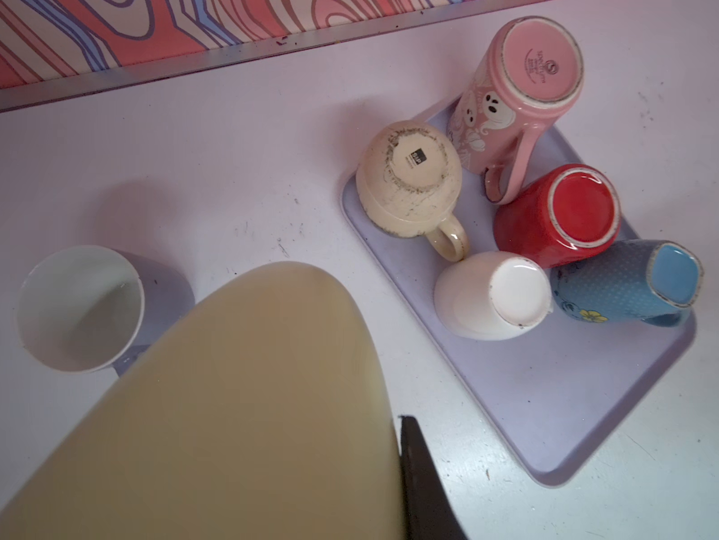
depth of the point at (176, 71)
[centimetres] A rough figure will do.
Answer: 36 cm
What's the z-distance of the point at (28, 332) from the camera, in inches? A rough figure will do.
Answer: 9 in
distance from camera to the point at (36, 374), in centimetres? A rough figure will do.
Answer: 32 cm
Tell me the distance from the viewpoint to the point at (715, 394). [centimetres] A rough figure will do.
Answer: 32 cm
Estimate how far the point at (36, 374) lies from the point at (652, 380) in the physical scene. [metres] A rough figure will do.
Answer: 0.64 m
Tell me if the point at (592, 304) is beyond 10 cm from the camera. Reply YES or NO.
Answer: YES
